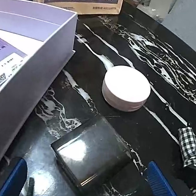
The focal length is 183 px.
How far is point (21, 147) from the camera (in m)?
0.148
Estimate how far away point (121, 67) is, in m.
0.191
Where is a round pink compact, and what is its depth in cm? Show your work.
Pixel: (126, 88)
Opposite edges: (104, 78), (147, 99)
Apparent size = sqrt((147 - 104)^2 + (99 - 78)^2) = 48 px
Physical size: about 4.8 cm
Distance = focal length * physical size / apparent size = 183 * 4.8 / 48 = 18.3 cm
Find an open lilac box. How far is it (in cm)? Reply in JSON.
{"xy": [15, 94], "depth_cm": 12.7}
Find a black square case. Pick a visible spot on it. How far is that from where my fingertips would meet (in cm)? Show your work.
Where the fingertips would meet: at (85, 158), depth: about 13.1 cm
Black square case: at (93, 156), depth: about 11.8 cm
Ahead = object depth - fingertip depth = 11.8 - 13.1 = -1.3 cm
Right of the fingertips: about 0.5 cm
Down from the fingertips: about -0.5 cm
Straight-line distance = sqrt(ahead^2 + right^2 + down^2) = sqrt((-1.3)^2 + 0.5^2 + (-0.5)^2) = 1.5 cm
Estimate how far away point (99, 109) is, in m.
0.182
